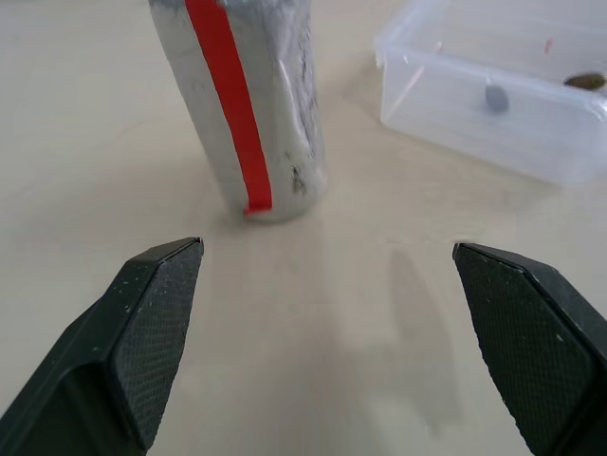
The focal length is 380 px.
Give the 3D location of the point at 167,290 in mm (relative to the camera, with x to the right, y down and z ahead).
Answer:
(-28, 13, 76)

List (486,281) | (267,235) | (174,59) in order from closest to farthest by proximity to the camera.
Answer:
1. (486,281)
2. (174,59)
3. (267,235)

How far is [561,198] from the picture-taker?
16.7cm

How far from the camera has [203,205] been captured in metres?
0.179

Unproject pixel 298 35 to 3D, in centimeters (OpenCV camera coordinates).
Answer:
(-0.2, -6.3, 12.2)

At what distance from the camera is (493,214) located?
0.165 meters

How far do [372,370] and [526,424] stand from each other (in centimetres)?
6.3

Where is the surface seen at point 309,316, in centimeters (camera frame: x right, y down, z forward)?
(0.2, 3.4, 14.3)

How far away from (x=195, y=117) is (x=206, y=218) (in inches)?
2.08

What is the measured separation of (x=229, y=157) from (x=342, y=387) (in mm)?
95

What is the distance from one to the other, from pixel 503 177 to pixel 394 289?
3.27 inches

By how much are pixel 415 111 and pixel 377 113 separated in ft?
0.071

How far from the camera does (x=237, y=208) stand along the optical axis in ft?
0.571

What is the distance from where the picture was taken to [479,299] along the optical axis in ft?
0.292

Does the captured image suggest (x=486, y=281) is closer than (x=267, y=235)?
Yes

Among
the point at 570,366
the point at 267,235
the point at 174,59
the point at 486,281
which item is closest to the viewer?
the point at 570,366

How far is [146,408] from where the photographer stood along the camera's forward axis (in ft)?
0.215

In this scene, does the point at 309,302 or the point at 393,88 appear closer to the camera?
the point at 309,302

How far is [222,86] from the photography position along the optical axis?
125 mm

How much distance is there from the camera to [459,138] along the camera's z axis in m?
0.192

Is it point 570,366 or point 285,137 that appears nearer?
point 570,366

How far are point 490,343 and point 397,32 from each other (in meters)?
0.172

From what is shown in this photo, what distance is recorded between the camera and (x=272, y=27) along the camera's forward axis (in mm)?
112
